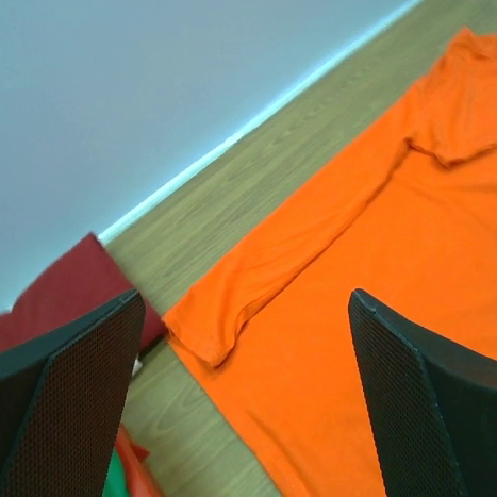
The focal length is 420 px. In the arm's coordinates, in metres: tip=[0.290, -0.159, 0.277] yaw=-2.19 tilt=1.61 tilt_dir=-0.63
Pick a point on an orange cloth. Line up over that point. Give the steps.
Orange cloth: at (456, 212)
Spot straight below the gripper: (368, 476)
Gap right in the picture ≈ 0.138 m
Gap up in the picture ≈ 0.244 m
Picture right, in the arm's axes = (cos(yaw), sin(yaw)) = (cos(-2.19), sin(-2.19)) = (-0.580, -0.814)
Picture up, in the arm's axes = (-sin(yaw), cos(yaw)) = (0.814, -0.580)
Move = gap right × picture right + gap up × picture up = 0.138 × (-0.580, -0.814) + 0.244 × (0.814, -0.580) = (0.119, -0.254) m
Goal = tip + move = (0.290, -0.159) + (0.119, -0.254) = (0.409, -0.413) m
Distance to move = √(0.119² + (-0.254)²) = 0.280 m
Lined up before the move (within 0.02 m)? 0.280 ≥ 0.02, so no
